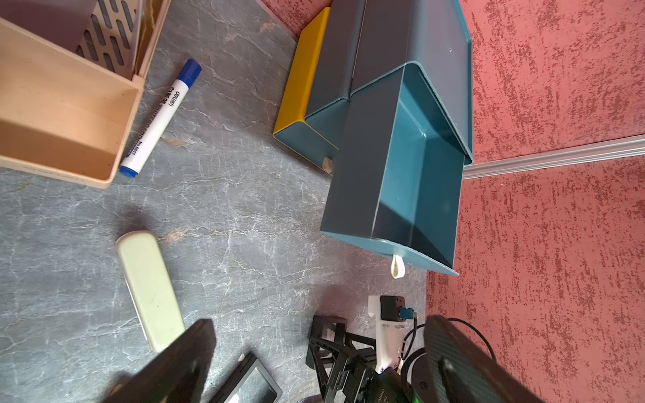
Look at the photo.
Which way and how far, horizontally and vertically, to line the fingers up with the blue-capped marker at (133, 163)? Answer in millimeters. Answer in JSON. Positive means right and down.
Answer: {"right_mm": -181, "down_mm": -19}
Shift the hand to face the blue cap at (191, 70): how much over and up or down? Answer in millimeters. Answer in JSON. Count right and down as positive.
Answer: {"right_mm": -149, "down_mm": -95}
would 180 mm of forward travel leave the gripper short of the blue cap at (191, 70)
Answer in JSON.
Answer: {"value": true}
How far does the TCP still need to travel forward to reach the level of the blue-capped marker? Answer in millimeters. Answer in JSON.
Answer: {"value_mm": 149}
